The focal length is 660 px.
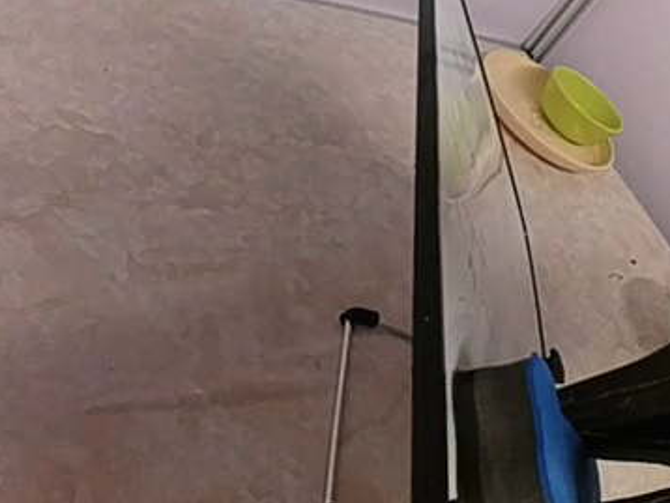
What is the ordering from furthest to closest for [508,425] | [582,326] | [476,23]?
[476,23], [582,326], [508,425]

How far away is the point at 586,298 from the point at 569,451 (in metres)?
0.492

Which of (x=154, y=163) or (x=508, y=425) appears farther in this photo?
(x=154, y=163)

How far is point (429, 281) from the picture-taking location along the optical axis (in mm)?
139

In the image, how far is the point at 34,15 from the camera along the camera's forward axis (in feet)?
1.510

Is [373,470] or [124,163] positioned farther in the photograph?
[124,163]

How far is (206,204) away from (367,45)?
1.078ft

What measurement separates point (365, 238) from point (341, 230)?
20 millimetres

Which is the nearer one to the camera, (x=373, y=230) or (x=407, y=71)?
(x=373, y=230)

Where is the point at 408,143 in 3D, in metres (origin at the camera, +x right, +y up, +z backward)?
(0.067, 0.099, -0.596)

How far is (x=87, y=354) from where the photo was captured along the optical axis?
329 millimetres

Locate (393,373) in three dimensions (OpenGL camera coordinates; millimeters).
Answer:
(37, -78, -421)

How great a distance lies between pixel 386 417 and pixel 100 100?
0.290 meters

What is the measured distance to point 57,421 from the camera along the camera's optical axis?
29.9 centimetres

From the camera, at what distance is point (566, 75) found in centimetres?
77.6

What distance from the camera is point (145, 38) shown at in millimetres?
508

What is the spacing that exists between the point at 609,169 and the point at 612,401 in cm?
72.8

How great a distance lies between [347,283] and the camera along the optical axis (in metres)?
0.450

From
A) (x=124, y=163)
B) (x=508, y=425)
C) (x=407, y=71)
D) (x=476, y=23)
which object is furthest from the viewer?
(x=476, y=23)

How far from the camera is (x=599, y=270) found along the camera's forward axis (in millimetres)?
622

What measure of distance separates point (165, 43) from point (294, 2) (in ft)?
0.645

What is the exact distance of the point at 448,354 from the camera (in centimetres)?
12.9

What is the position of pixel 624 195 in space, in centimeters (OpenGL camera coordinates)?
(35.8, 6.7, -76.5)
